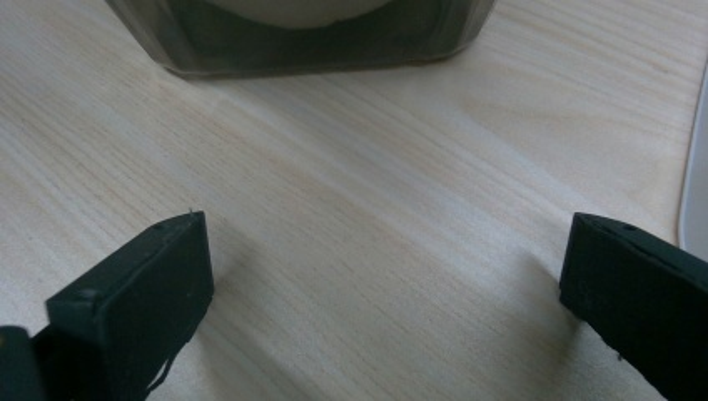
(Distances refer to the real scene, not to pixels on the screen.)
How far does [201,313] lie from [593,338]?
96mm

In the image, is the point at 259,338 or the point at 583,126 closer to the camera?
the point at 259,338

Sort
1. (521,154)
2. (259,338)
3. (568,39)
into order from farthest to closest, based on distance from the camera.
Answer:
(568,39), (521,154), (259,338)

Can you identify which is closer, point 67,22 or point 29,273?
point 29,273

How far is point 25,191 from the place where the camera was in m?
0.112

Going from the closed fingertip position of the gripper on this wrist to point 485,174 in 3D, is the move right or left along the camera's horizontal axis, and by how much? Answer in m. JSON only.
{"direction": "right", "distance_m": 0.032}

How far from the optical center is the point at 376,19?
0.362 ft

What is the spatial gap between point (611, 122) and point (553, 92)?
0.021m

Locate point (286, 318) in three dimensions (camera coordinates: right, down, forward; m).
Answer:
(-0.017, 0.031, 0.095)

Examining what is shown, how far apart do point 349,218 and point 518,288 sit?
0.050 meters

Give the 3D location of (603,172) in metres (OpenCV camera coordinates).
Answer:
(0.078, -0.009, 0.113)

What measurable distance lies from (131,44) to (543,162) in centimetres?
15.7

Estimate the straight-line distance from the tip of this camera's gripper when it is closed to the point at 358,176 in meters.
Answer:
0.016

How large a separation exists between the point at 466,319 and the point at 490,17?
119mm

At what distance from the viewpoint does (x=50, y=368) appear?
0.048 metres

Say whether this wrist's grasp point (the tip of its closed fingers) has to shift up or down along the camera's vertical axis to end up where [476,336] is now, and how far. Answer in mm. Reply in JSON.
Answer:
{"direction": "down", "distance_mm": 28}

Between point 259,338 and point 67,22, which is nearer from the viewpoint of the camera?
point 259,338

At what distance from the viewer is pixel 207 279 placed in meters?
0.083

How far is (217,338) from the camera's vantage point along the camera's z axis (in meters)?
0.093

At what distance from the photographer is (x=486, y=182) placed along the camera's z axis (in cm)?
11.2

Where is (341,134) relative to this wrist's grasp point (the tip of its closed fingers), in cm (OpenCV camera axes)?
(-1.3, -2.8, 0.8)

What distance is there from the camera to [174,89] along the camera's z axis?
0.425 ft

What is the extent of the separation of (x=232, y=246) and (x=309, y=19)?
7.1cm

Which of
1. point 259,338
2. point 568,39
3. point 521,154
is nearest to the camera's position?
point 259,338

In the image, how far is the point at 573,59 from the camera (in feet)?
0.441

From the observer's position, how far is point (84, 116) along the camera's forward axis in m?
0.125

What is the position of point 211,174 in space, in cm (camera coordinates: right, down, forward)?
(-4.5, -0.8, 11.4)
